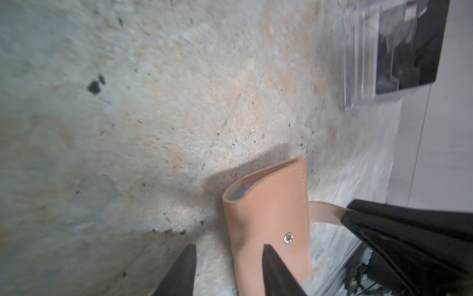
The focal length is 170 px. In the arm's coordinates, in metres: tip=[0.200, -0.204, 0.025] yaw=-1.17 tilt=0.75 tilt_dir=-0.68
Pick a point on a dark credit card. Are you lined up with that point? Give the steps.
Dark credit card: pixel (415, 46)
Where the gripper would land if it went straight down: (215, 237)
Gap right in the image ~ 0.232 m
Gap up in the image ~ 0.149 m
Image right, in the arm's axes = (cos(yaw), sin(yaw)) = (cos(-1.17), sin(-1.17)) = (0.390, -0.921)
Image up, in the arm's axes = (-sin(yaw), cos(yaw)) = (0.921, 0.390)
Move = gap right * image right + gap up * image up = 0.232 * (0.390, -0.921) + 0.149 * (0.921, 0.390) = (0.228, -0.156) m
Target = tip + move = (0.200, -0.204) + (0.228, -0.156) = (0.428, -0.360) m
Length of the move = sqrt(0.228**2 + (-0.156)**2) = 0.276 m
Lined up (within 0.02 m)? 0.276 >= 0.02, so no
